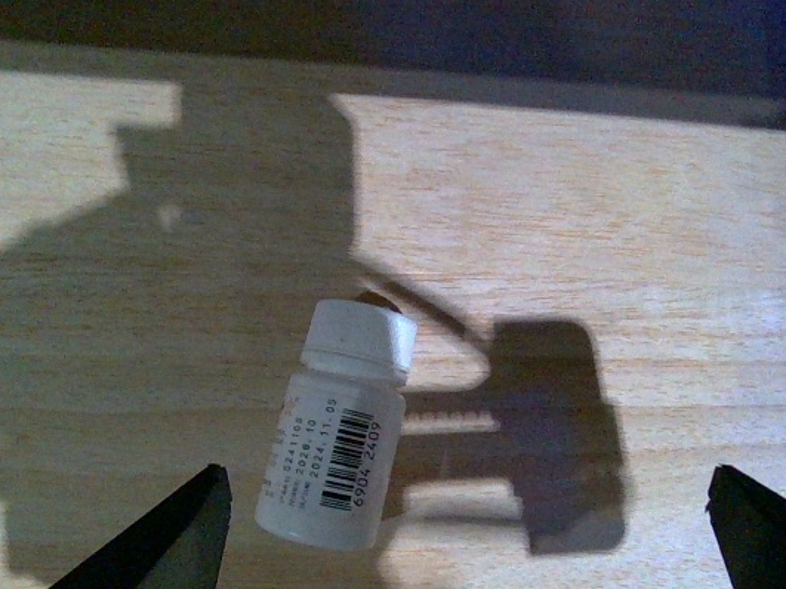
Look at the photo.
how much sideways and how much vertical for the gripper to target the drawer at pixel column 612, row 216
Give it in inches. Roughly is fine. Count right and down as positive.
2, -1

Depth reading at the drawer at pixel column 612, row 216 in inches? Roughly is fine.
6

